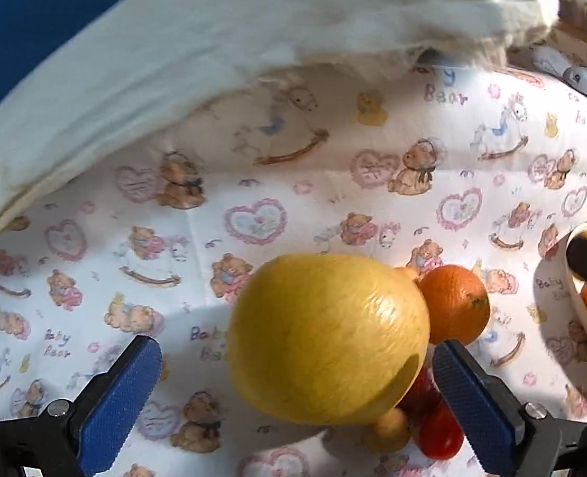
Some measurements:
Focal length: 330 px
1. How far from the camera would you say the point at (192,377) is?
A: 0.280 m B: 0.451 m C: 0.108 m D: 0.174 m
D
2. how much deeper in the frame is the point at (114,234) than the point at (318,401)
A: 0.082 m B: 0.164 m C: 0.041 m D: 0.020 m
A
3. What's the range from the camera to the point at (397,47)?
A: 0.050 m B: 0.013 m C: 0.095 m D: 0.026 m
A
4. Tell which is farther away: the point at (479,447) or the point at (498,290).
A: the point at (479,447) B: the point at (498,290)
B
5. Is the point at (334,240) nearer than 0.09 m to the camera or not?
A: No B: Yes
A
